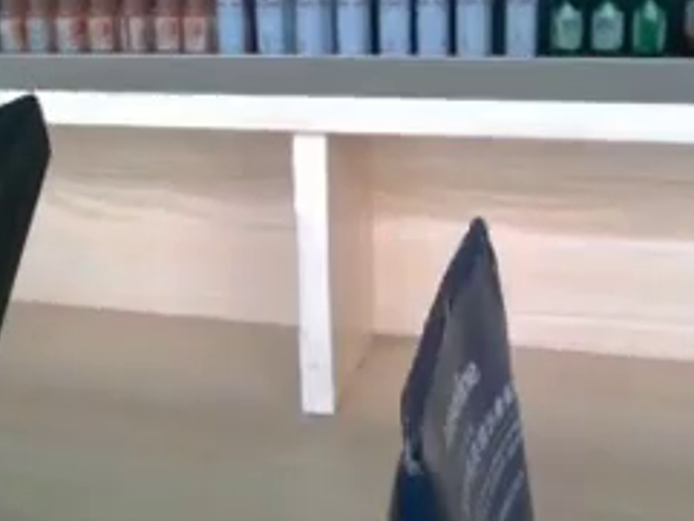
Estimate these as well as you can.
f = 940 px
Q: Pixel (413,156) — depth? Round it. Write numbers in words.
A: Fifty-five centimetres.
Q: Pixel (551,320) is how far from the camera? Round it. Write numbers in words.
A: Fifty-six centimetres.
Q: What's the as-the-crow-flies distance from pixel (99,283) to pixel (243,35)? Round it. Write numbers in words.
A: One hundred thirty centimetres.
